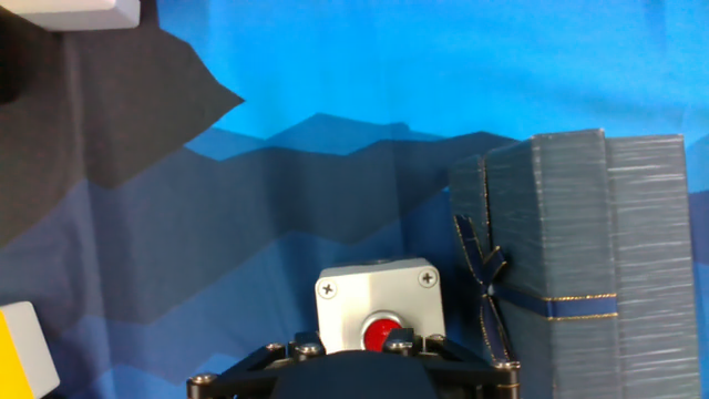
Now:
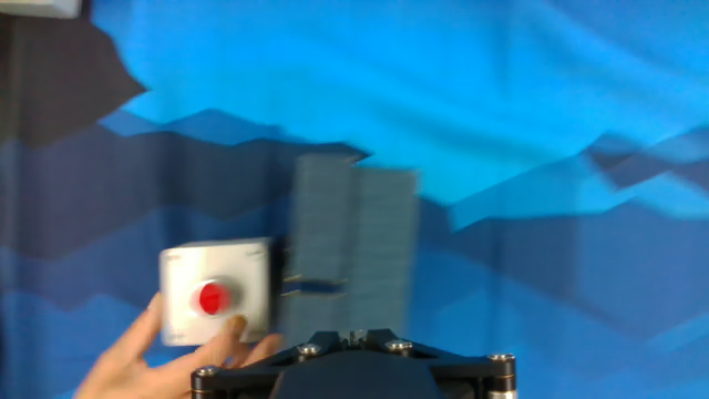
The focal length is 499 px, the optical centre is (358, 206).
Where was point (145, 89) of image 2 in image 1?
[239, 100]
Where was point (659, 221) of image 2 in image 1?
out of view
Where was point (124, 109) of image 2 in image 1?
[216, 127]
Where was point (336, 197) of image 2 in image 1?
[586, 192]
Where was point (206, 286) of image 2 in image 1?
[384, 329]
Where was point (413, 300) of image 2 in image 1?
hidden
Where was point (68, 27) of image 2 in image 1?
[131, 37]
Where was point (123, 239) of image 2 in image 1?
[233, 284]
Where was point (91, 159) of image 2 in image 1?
[183, 192]
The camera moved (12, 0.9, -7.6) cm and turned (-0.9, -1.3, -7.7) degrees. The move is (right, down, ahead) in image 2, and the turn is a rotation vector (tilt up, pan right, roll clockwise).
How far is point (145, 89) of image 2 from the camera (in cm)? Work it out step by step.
Same point in image 1: (239, 100)
Lens distortion: small
With the camera's turn undone = (239, 100) rotated by (0.9, 1.3, 7.7) degrees = (266, 78)
Parallax in x = 266 − 145 = 121 px
Pixels from centre = 266 − 358 = -92 px
Depth = (focal length × move right − pixels from centre × move ahead) / parallax = (499 × 12 − (-92) × (-7.6)) / 121 = (5988 − 699.2) / 121 = 5288.8 / 121 = 43.7 cm
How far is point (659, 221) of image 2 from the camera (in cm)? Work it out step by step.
Same point in image 1: out of view, so can't triangulate
Depth by eye ≈ 44.2 cm
